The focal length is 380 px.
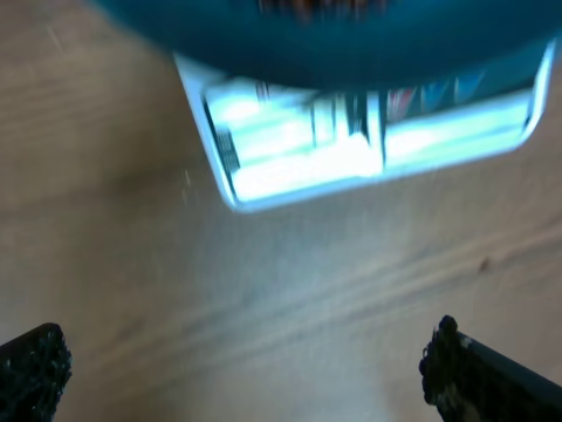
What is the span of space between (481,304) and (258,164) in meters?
0.17

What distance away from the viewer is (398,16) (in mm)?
119

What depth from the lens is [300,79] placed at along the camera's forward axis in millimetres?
88

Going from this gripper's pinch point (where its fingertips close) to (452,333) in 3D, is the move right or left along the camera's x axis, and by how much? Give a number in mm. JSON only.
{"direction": "right", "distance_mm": 48}

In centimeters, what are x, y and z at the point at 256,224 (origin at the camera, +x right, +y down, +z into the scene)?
(-1.4, 0.7, 20.9)

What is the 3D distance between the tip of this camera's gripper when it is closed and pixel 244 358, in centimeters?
16.8

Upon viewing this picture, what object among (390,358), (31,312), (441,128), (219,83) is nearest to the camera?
(219,83)

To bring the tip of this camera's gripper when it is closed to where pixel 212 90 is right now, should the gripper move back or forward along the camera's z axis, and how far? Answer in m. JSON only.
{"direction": "forward", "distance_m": 0.063}

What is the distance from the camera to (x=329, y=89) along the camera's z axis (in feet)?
0.28

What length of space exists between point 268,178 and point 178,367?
152 mm

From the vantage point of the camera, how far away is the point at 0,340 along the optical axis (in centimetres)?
23.2

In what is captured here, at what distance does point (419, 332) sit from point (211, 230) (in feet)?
0.49

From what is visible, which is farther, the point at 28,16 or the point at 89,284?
the point at 89,284

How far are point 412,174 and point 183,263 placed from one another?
0.14m

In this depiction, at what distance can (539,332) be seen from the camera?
0.26m

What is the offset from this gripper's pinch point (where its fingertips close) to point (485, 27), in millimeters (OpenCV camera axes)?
(58, -80, 3)

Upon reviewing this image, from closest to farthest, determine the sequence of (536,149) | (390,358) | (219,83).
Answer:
1. (219,83)
2. (536,149)
3. (390,358)

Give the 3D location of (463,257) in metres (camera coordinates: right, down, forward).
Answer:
(0.105, 0.027, 0.227)

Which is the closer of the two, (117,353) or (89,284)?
(89,284)

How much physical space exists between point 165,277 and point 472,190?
6.98 inches

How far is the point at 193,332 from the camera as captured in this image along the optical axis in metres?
0.24

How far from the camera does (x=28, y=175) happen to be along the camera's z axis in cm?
18.7

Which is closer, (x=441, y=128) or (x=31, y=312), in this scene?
(x=441, y=128)

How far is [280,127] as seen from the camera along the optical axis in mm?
169

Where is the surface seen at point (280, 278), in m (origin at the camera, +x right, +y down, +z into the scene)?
(-0.001, 0.040, 0.225)

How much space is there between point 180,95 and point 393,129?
10.0 centimetres

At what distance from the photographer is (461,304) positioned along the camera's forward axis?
9.54 inches
